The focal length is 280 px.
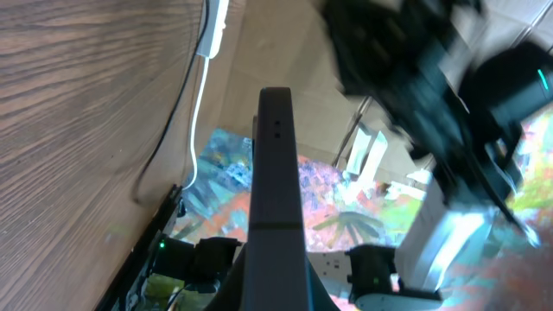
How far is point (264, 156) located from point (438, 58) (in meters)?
0.19

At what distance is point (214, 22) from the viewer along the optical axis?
0.42 m

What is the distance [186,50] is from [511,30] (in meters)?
0.88

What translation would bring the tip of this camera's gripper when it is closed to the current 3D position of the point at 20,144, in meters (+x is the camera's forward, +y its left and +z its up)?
(0.070, 0.152, 0.041)

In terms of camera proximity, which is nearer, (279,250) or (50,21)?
(279,250)

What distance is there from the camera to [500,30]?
763 millimetres

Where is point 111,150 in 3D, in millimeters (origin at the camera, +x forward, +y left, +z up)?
(277, 165, 5)

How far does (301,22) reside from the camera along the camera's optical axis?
2.546ft

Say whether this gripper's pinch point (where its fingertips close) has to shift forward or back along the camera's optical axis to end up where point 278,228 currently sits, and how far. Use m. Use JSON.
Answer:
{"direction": "back", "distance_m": 0.023}

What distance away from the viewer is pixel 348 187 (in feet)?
3.56

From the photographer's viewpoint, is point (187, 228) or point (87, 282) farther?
point (187, 228)

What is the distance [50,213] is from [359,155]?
90.1 centimetres

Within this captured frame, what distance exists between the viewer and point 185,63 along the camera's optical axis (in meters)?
0.41

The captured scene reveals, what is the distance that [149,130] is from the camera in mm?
357

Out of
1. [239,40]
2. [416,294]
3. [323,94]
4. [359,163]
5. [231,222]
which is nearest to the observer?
[416,294]

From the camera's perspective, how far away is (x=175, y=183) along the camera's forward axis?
59.7 centimetres

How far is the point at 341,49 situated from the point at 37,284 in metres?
0.31

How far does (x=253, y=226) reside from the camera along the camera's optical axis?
0.07 m

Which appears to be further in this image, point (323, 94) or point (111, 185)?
point (323, 94)

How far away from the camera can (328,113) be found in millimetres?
908

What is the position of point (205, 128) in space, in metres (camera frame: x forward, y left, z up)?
(0.743, 0.191, 0.074)

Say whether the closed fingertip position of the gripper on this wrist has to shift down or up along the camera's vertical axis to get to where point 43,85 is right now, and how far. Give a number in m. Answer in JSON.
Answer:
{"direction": "up", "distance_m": 0.076}

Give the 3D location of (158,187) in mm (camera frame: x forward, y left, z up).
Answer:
(482, 204, -53)

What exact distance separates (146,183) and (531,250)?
153.1 centimetres

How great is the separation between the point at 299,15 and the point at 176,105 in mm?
501

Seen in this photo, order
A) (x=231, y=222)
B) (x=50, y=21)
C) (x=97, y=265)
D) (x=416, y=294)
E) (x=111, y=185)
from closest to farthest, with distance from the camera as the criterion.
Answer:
(x=50, y=21), (x=111, y=185), (x=97, y=265), (x=416, y=294), (x=231, y=222)

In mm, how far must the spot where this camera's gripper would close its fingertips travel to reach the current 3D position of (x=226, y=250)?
397
